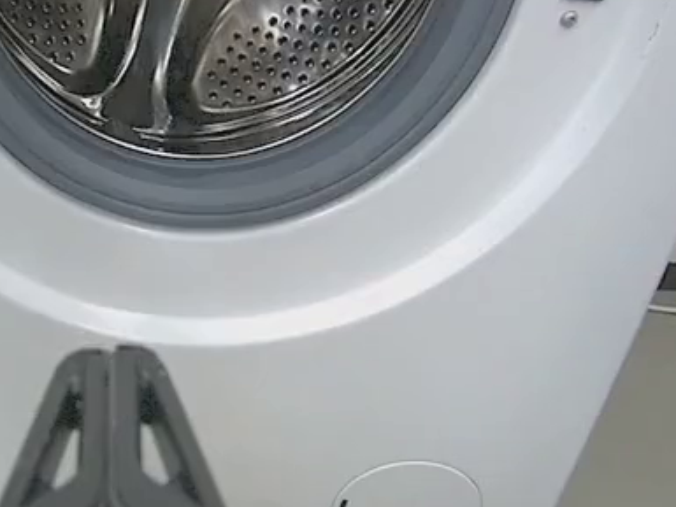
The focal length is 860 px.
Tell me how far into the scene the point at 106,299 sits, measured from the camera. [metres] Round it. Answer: approx. 0.56 metres
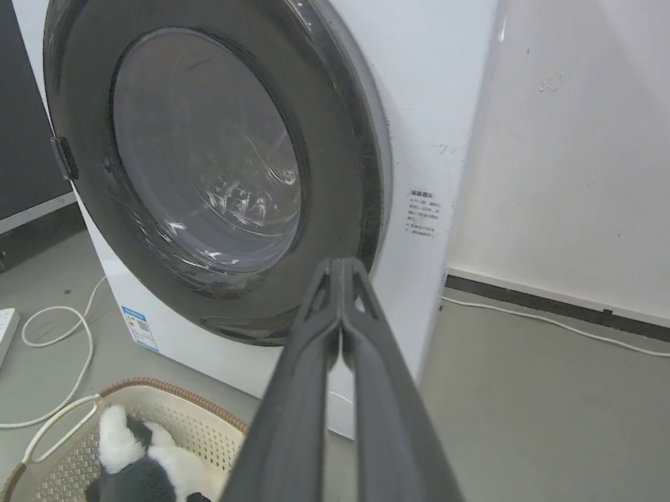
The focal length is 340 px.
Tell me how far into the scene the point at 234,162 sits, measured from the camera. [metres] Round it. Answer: approx. 0.44 metres
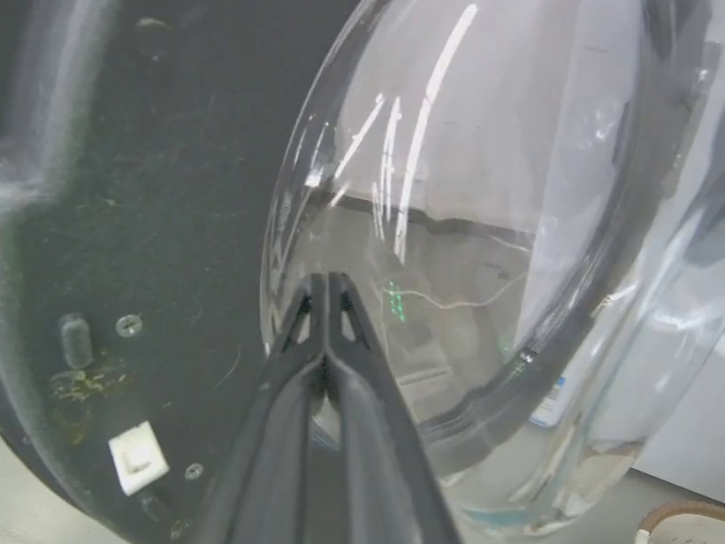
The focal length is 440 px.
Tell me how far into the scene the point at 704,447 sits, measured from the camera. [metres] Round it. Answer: approx. 0.52 metres
